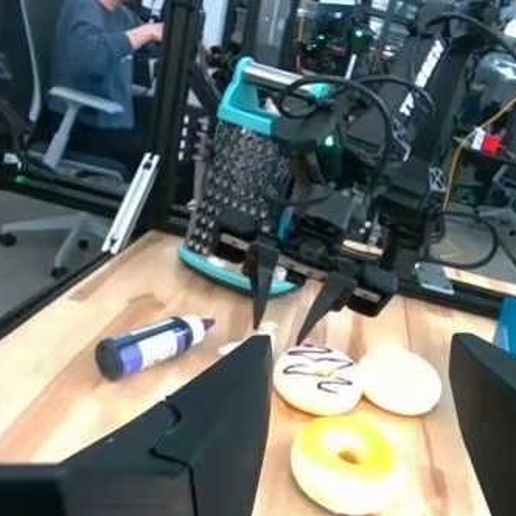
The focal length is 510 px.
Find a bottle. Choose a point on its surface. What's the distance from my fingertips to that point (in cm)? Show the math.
Where the fingertips would meet: pixel (374, 361), depth ≈ 10.9 cm
Bottle: pixel (135, 350), depth ≈ 40.7 cm
Ahead = object depth − fingertip depth = 40.7 − 10.9 = 29.8 cm
Right of the fingertips ≈ -16.3 cm
Down from the fingertips ≈ 4.2 cm
Total distance = √(ahead² + right² + down²) = √(29.8² + (-16.3)² + 4.2²) = 34.2 cm
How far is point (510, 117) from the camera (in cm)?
424.8
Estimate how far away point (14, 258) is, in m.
2.299
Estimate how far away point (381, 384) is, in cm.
46.6
